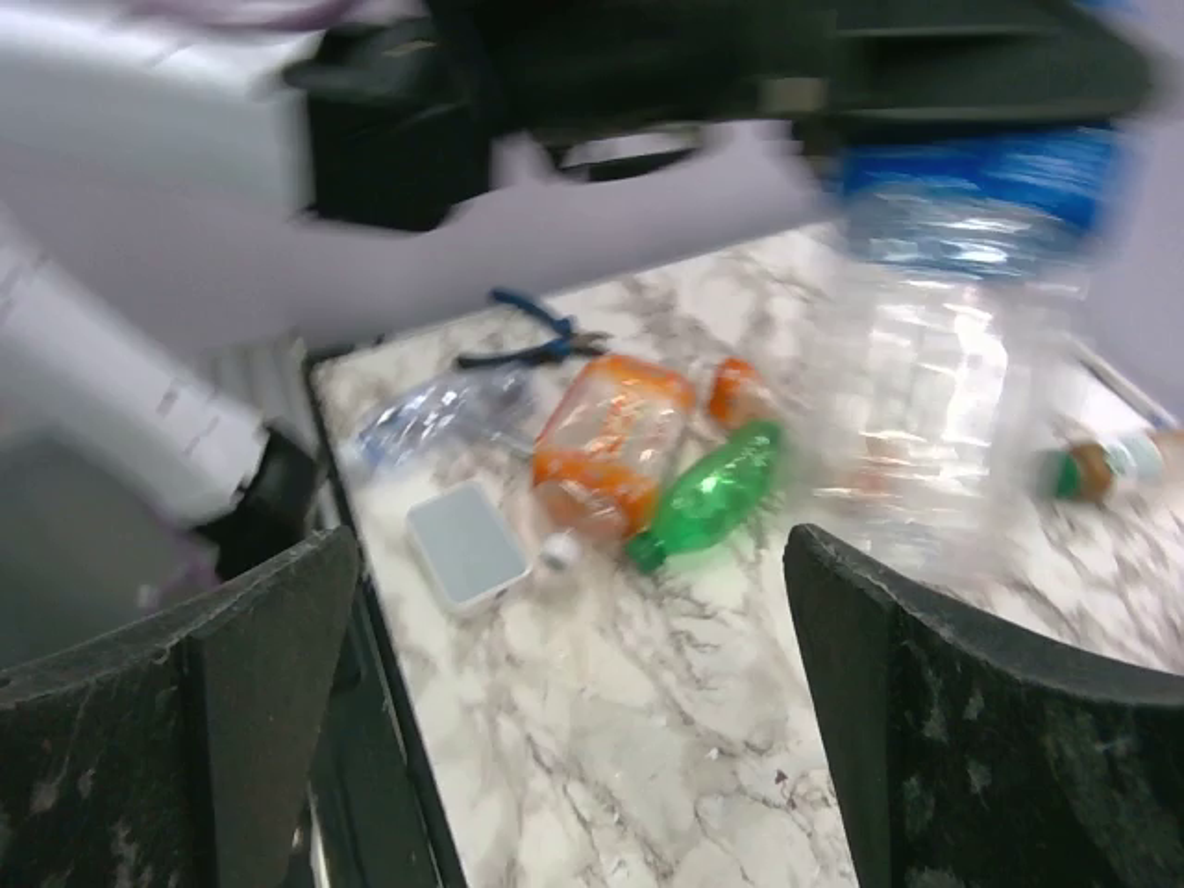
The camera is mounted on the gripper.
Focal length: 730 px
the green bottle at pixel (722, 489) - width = 6 centimetres
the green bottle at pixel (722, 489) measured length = 15 centimetres
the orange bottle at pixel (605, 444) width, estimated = 10 centimetres
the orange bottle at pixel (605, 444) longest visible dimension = 16 centimetres
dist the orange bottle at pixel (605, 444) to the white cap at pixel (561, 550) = 9 centimetres
